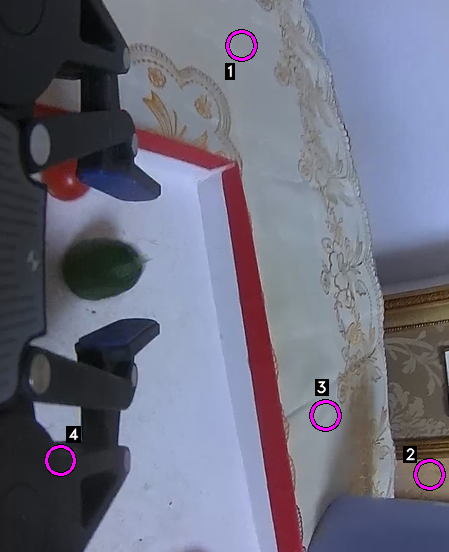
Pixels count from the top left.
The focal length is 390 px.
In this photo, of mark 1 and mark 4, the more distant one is mark 1.
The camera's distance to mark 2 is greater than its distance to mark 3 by 17 inches.
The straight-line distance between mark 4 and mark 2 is 40 inches.
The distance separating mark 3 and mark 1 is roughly 15 inches.
